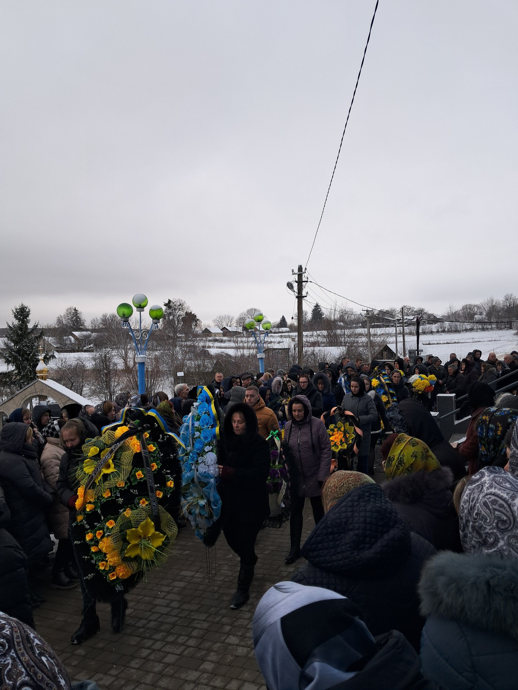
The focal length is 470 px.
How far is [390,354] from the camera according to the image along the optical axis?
150 feet

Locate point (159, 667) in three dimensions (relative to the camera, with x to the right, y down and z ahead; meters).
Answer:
(-0.73, 2.38, 3.47)

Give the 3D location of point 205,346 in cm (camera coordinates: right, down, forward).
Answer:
(-463, 13, 4106)

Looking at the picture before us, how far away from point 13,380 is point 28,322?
15.2ft

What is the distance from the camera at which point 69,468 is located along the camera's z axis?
14.0 feet

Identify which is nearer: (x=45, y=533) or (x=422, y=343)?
(x=45, y=533)

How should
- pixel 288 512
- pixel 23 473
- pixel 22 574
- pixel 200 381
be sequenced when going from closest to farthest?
pixel 22 574
pixel 23 473
pixel 288 512
pixel 200 381

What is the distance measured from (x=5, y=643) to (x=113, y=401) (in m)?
7.83

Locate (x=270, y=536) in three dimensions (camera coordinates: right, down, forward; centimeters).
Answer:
(15, 247, 607)

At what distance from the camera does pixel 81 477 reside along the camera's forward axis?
374cm

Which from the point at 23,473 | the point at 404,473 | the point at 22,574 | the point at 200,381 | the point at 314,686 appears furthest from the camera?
the point at 200,381

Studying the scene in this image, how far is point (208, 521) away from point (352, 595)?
259cm

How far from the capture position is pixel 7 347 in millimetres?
36000

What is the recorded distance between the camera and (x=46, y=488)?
4.79 m

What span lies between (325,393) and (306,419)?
12.8ft

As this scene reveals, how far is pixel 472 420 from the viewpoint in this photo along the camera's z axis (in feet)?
15.2

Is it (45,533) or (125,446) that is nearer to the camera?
(125,446)

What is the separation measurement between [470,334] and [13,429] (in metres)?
57.6

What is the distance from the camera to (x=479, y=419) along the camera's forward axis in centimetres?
419

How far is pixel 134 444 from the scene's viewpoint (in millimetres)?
3834

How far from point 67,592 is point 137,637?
4.51 feet

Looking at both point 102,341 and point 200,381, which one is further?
point 102,341

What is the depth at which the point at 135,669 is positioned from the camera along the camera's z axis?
347 centimetres
